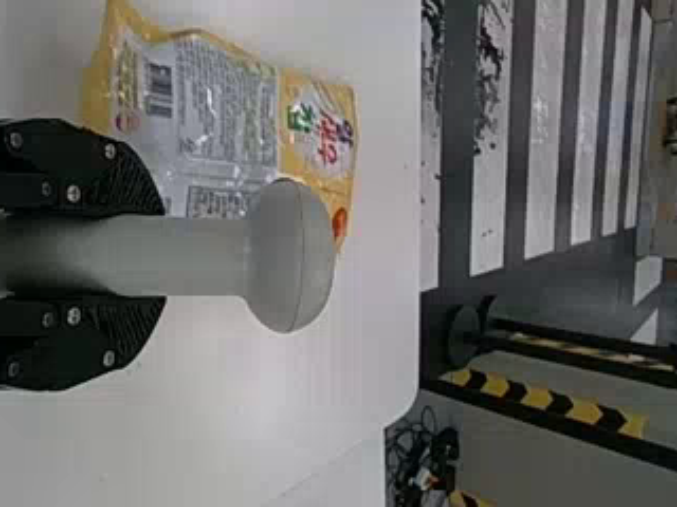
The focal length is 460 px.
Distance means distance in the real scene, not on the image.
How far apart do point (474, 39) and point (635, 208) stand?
410.4 cm

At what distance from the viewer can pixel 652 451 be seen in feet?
3.790

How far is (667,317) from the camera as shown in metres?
8.122

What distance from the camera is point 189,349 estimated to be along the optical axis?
0.357 m

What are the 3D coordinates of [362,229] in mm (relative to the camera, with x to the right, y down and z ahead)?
(26, -27, 508)

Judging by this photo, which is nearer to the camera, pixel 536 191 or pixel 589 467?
pixel 589 467

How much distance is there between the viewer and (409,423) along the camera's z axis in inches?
82.19

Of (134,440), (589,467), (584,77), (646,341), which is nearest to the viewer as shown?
(134,440)

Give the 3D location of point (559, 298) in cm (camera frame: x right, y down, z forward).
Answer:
(165.7, 34.3, 356.0)

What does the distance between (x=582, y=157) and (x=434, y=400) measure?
2.491 metres

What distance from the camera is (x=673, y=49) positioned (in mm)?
5923

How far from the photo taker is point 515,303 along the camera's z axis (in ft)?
9.563

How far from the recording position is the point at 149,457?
33.8 cm

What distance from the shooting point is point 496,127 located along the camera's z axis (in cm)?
247.7

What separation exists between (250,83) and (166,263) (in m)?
0.171

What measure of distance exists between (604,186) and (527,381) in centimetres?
274.8

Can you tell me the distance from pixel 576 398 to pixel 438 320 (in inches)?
25.88

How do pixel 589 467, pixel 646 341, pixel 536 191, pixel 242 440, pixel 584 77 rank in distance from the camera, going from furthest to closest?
pixel 646 341, pixel 584 77, pixel 536 191, pixel 589 467, pixel 242 440

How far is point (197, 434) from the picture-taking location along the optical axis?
0.369 m

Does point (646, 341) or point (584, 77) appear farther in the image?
point (646, 341)

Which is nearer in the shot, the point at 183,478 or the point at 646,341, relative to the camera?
the point at 183,478

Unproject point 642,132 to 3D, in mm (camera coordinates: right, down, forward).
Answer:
(3297, -1329, 5181)

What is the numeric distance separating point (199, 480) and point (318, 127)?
304 mm
